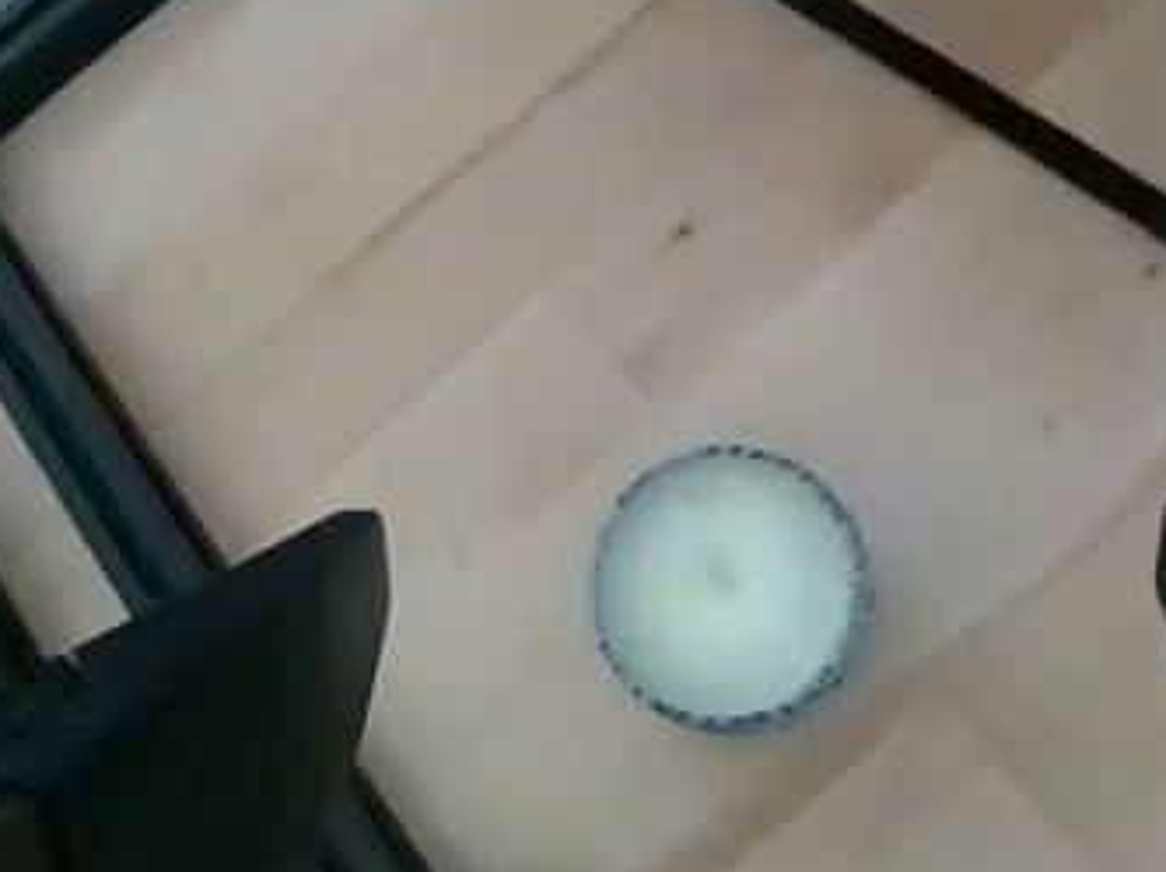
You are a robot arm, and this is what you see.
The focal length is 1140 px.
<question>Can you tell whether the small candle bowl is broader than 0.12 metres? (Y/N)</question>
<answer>N</answer>
